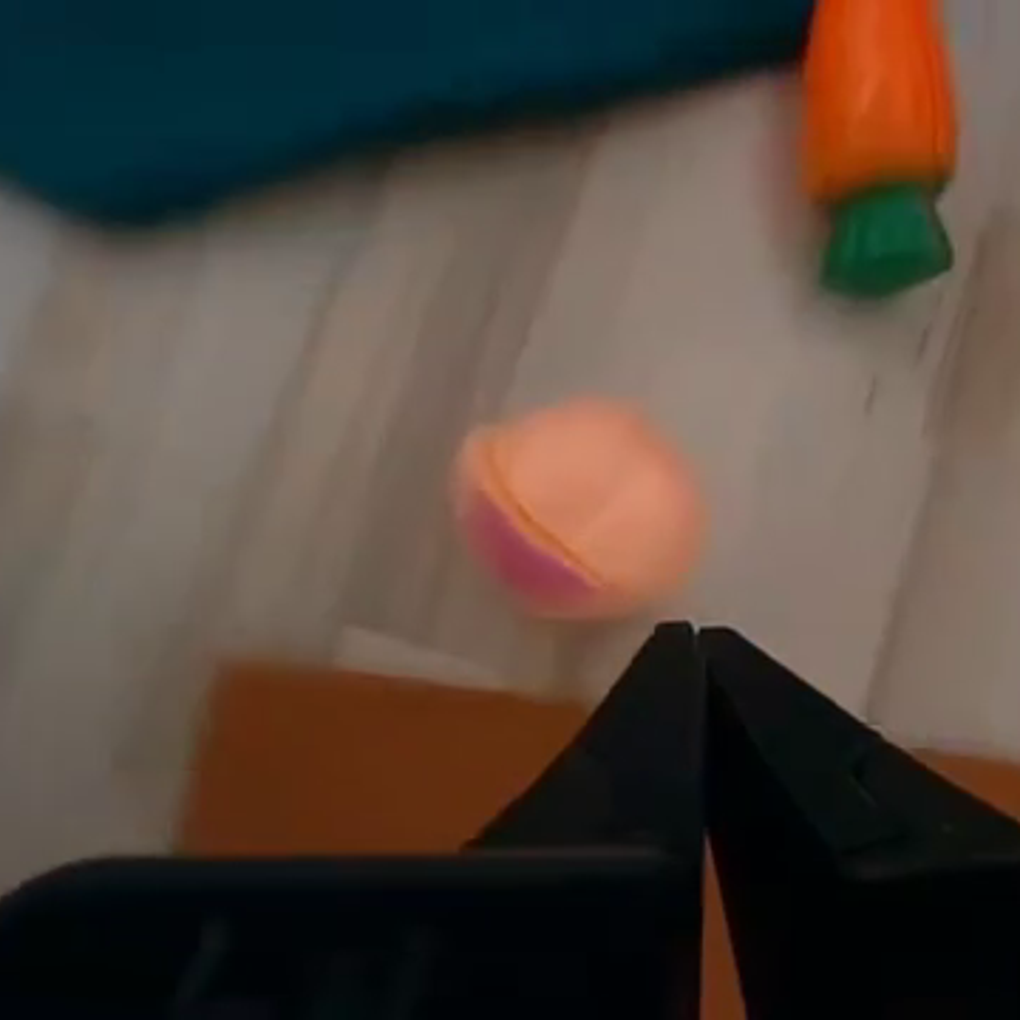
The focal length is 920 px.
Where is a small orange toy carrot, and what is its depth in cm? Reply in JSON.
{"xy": [876, 60], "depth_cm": 22.2}
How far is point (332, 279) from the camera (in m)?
0.241
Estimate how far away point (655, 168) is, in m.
0.255
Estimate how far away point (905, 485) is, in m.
0.256
